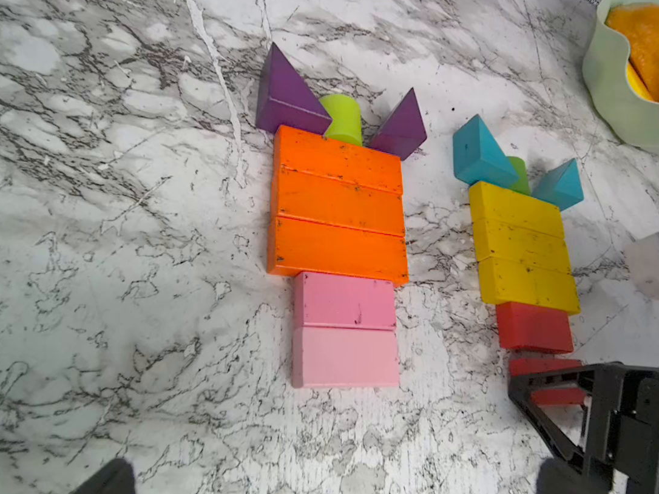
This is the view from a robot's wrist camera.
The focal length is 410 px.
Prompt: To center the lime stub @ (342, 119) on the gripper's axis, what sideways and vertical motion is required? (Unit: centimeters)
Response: right: 1.1, up: 3.7

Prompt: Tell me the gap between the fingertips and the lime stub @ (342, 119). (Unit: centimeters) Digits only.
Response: 21.7

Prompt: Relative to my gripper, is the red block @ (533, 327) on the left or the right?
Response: right

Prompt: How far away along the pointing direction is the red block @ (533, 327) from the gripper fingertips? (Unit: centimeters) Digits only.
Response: 17.2

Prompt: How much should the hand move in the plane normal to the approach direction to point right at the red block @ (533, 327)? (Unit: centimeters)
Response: right: 14.7, down: 9.0

